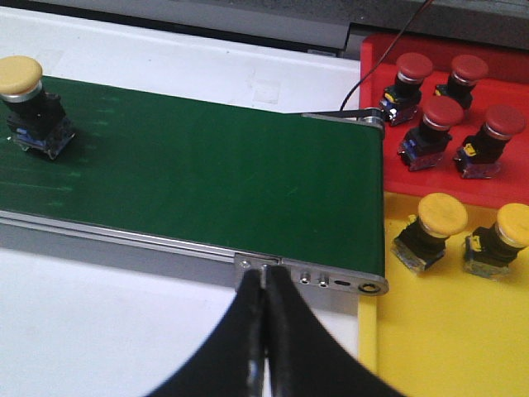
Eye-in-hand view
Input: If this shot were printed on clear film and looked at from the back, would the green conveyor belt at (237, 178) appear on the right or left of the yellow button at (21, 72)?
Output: Left
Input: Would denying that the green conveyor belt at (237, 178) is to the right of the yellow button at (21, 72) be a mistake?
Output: Yes
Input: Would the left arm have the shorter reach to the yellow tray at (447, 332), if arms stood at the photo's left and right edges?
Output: No
